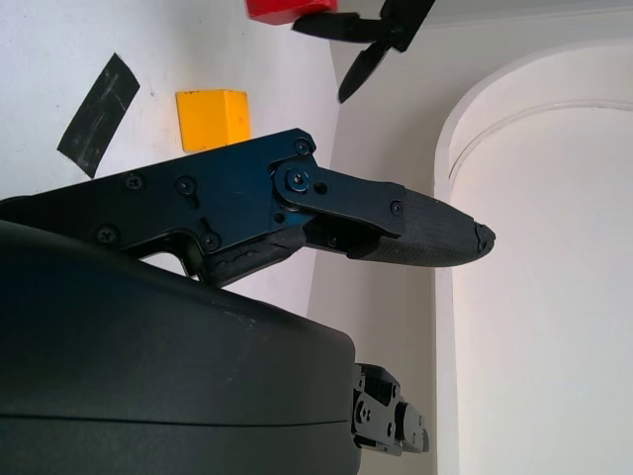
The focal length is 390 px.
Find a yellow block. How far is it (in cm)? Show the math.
Position in the image: (214, 118)
Opposite edges: (180, 122), (248, 115)
Size in the image = √((248 - 180)² + (122 - 115)²) = 68 px
Actual size ≈ 5.8 cm
Depth = focal length × actual size / size in the image = 390 × 5.8 / 68 = 33.3 cm
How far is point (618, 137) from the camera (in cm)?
67.4
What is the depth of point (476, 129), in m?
0.717
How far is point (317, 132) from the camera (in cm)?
71.5
